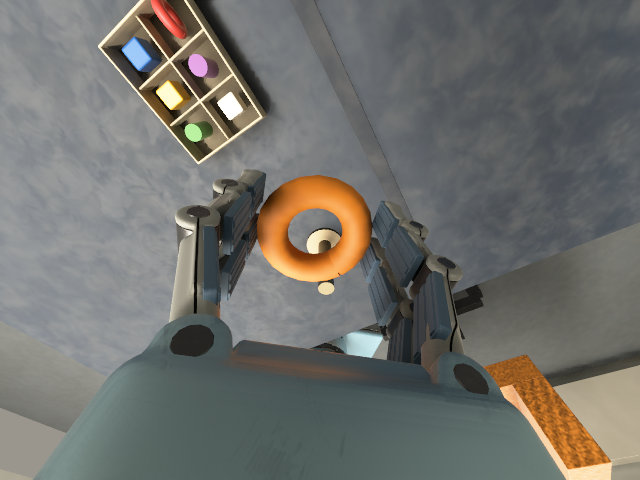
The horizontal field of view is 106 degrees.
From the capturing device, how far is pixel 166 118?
13.10 inches

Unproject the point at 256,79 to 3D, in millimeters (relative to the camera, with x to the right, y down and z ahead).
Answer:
(-86, -217, 327)

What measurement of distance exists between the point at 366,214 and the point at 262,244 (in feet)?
0.220

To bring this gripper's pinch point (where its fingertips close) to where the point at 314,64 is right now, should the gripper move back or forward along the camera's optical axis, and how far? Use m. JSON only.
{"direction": "forward", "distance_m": 0.170}

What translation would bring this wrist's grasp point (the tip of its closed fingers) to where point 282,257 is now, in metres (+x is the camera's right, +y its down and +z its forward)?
(-0.022, 0.016, 0.007)

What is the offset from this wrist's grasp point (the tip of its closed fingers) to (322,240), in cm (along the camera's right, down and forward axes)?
(0.7, 0.6, 30.0)

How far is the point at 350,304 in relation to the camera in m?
0.547

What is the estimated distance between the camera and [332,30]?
301mm

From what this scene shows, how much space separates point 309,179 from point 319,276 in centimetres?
6.5

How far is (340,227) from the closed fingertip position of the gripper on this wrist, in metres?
0.299

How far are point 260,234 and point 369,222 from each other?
2.68 inches

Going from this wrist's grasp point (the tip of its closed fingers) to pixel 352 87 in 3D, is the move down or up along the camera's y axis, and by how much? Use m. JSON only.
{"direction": "up", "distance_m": 0.203}

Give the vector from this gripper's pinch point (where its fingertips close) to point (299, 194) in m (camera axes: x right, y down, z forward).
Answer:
(-0.010, -0.021, -0.012)

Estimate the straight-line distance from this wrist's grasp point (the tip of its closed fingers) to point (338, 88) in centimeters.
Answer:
27.2

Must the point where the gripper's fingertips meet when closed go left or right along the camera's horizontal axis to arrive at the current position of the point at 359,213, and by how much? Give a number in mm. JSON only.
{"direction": "right", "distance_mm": 26}

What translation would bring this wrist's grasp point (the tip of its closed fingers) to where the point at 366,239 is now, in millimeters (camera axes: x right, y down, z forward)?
(32, 5, 5)

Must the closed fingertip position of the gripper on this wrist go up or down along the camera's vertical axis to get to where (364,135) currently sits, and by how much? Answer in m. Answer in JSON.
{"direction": "up", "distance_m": 0.151}

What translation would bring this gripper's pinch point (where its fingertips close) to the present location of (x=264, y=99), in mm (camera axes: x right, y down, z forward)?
(-76, -192, 190)

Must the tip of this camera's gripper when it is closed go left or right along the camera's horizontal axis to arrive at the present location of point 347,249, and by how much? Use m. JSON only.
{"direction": "right", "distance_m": 0.020}

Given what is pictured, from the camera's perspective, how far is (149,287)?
1.705 feet
